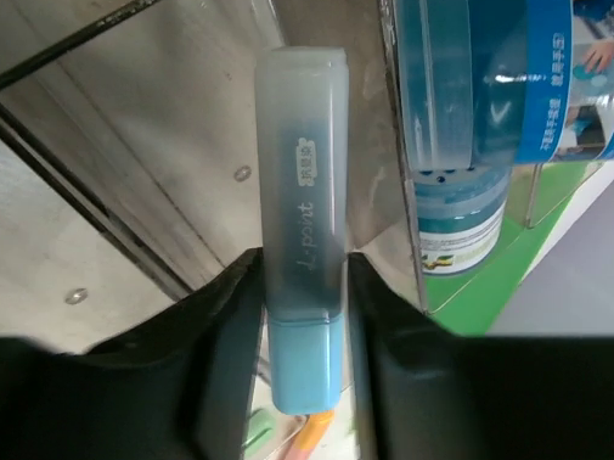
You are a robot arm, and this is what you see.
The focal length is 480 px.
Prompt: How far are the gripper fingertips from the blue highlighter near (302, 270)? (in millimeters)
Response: Distance is 18 millimeters.

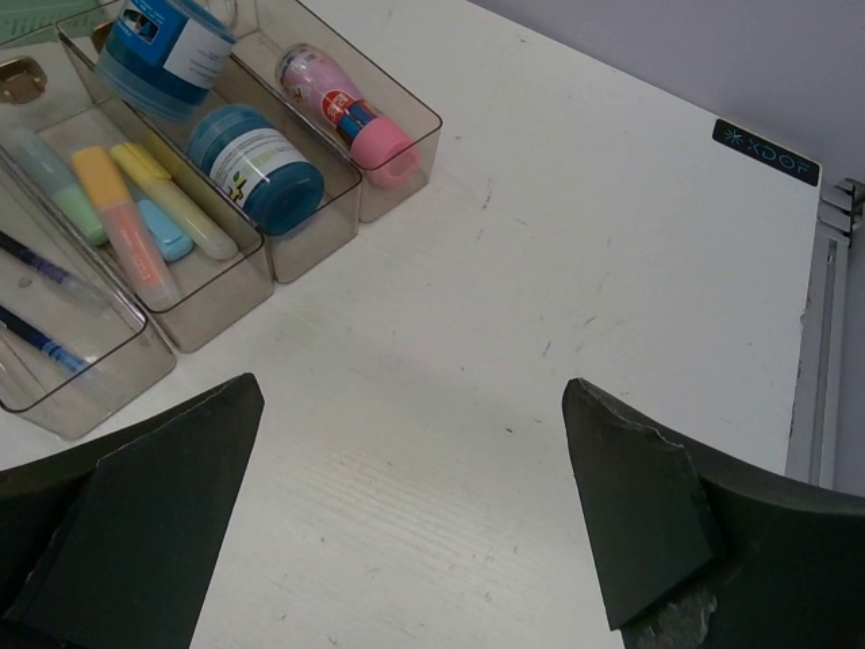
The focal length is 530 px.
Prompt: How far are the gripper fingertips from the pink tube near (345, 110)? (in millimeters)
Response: Distance is 312 millimeters.

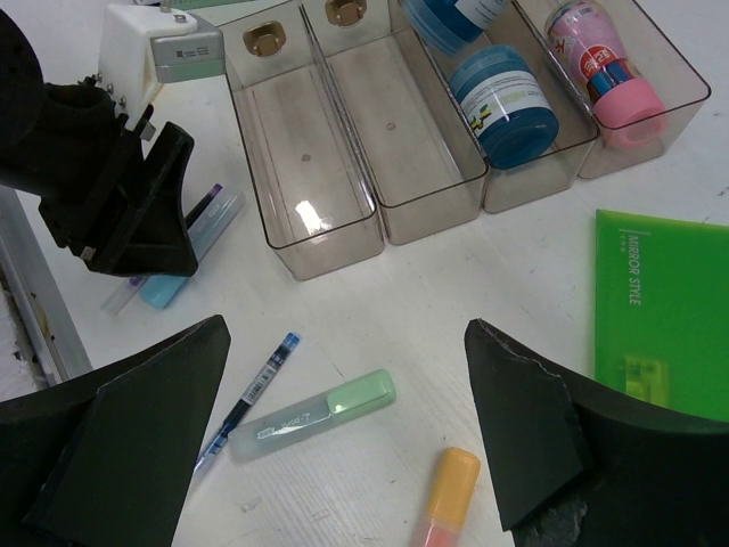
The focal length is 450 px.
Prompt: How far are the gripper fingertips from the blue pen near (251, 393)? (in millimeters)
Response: Distance is 194 millimeters.

